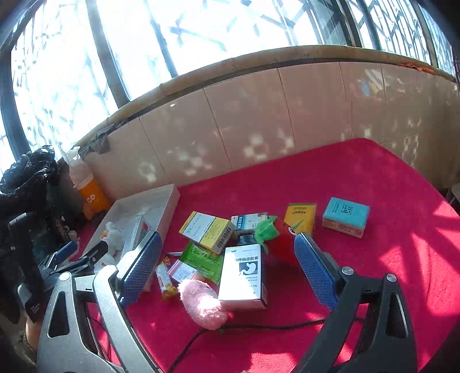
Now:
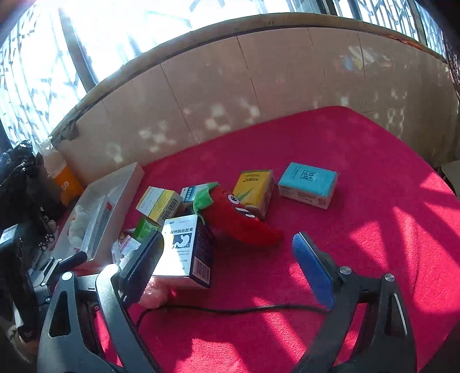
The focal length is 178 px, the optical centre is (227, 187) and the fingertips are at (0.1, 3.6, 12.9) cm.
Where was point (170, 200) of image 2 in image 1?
[224, 228]
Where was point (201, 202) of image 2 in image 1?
[267, 234]
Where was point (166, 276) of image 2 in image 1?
[235, 300]
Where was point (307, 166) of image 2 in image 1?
[345, 201]
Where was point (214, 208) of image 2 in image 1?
[278, 239]
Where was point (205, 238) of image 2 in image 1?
[264, 265]
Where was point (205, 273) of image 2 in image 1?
[265, 295]
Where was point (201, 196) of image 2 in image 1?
[266, 228]
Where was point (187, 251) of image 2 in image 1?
[255, 278]
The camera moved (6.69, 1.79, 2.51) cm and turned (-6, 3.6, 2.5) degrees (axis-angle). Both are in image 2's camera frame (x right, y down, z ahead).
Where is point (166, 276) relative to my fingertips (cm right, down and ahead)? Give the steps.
Match in image 1: (235, 300)
Lens distortion: too large to triangulate
Depth by eye ≈ 15.8 cm
Right of the camera ≈ -6.3 cm
Down from the camera ≈ 9.1 cm
From the fingertips = (right, down, depth) - fingertips = (-6.3, 9.1, 15.8) - (0.1, 3.6, 12.9) = (-6.4, 5.5, 2.9) cm
Between the fingers? no
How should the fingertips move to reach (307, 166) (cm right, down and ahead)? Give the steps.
Match in image 1: (345, 201)
Lens distortion: too large to triangulate
Depth by eye ≈ 23.8 cm
Right of the camera ≈ 11.5 cm
Down from the camera ≈ -3.1 cm
From the fingertips = (right, down, depth) - fingertips = (11.5, -3.1, 23.8) - (0.1, 3.6, 12.9) = (11.4, -6.7, 10.9) cm
Between the fingers? no
